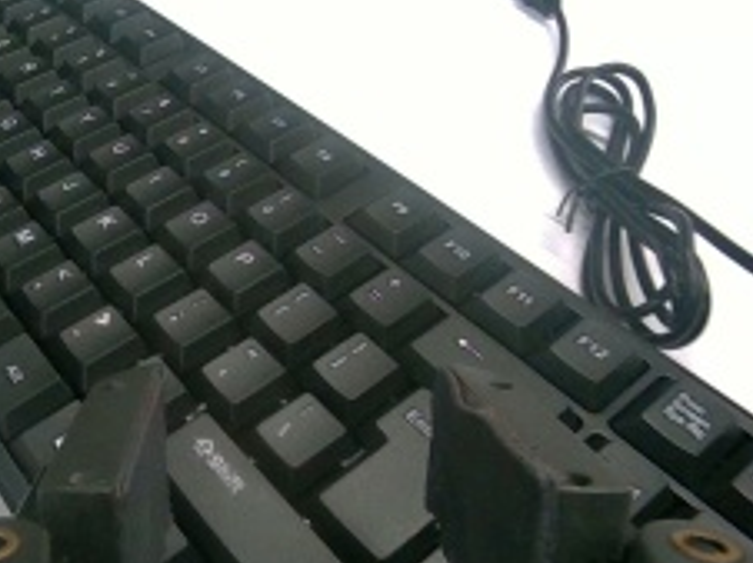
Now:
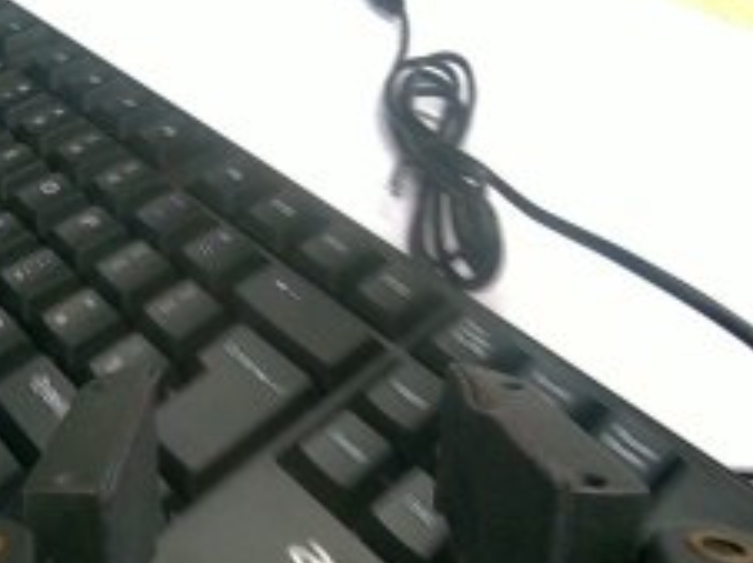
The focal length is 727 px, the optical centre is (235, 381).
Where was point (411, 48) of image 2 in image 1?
[571, 55]
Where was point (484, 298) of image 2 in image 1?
[673, 352]
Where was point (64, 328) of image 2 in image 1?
[227, 382]
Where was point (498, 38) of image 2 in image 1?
[665, 44]
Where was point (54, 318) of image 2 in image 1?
[216, 370]
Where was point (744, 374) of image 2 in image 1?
out of view
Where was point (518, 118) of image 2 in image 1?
[695, 138]
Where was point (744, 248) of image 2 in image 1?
out of view
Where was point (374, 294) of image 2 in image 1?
[570, 357]
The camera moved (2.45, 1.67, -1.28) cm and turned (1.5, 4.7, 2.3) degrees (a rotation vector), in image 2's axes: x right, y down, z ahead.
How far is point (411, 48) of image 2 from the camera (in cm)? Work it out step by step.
Same point in image 1: (571, 55)
Lens distortion: small
Corrected for the turn = (571, 55) rotated by (-1.5, -4.7, -2.3) degrees = (486, 76)
Shift in x = 486 - 411 = 75 px
Pixels from centre = 486 - 235 = 251 px
Depth = (focal length * move right - pixels from centre * move ahead) / shift = (727 * 2.45 - 251 * (-1.28)) / 75 = (1781.15 - (-321.28)) / 75 = 2102.43 / 75 = 28.0 cm
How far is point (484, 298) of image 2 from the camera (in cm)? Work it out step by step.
Same point in image 1: (673, 352)
Lens distortion: small
Corrected for the turn = (673, 352) rotated by (-1.5, -4.7, -2.3) degrees = (594, 356)
Shift in x = 594 - 484 = 110 px
Pixels from centre = 594 - 235 = 359 px
Depth = (focal length * move right - pixels from centre * move ahead) / shift = (727 * 2.45 - 359 * (-1.28)) / 110 = (1781.15 - (-459.52)) / 110 = 2240.67 / 110 = 20.4 cm
